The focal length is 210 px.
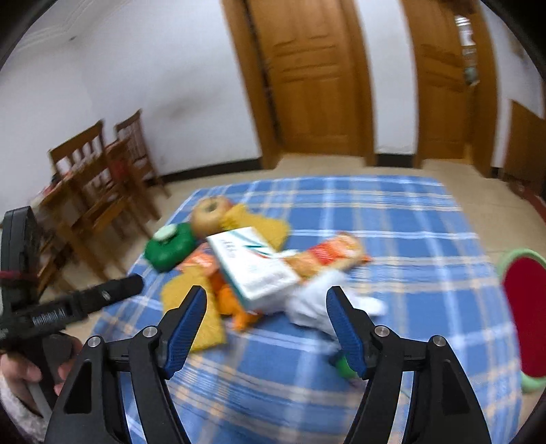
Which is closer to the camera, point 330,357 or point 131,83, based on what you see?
point 330,357

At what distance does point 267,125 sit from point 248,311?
5.946 feet

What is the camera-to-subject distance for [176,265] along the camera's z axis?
0.279 metres

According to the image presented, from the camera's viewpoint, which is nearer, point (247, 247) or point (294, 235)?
point (247, 247)

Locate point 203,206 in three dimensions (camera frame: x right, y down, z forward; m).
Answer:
(-0.087, -0.037, 0.276)

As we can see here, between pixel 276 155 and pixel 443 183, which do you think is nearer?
pixel 443 183

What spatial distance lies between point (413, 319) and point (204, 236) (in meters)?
0.262

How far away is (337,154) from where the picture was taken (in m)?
1.775

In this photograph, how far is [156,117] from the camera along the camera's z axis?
1.631 m

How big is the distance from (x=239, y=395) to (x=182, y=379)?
5.9 centimetres

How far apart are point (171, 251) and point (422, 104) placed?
1828mm

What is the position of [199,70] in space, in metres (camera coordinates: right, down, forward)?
(-0.562, -1.332, 1.270)

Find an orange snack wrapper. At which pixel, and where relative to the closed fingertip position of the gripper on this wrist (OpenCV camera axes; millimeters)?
[328, 256], offset (58, -14, 73)

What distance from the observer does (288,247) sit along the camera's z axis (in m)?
0.264

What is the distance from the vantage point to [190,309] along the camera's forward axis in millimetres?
90

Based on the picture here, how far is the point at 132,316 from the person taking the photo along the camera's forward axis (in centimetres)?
21.9

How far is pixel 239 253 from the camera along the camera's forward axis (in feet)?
0.612

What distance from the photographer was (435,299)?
0.159 meters
